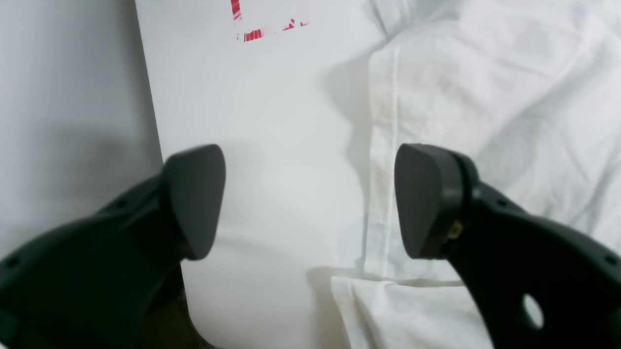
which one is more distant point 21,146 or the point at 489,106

Point 21,146

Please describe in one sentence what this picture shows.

Two black gripper fingers are positioned above a white surface on which a piece of pale, wrinkled fabric with hemmed edges is lying, with a few red markings visible near the top.

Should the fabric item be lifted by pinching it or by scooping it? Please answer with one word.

Pinching

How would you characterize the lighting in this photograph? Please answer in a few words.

Bright, with soft shadows.

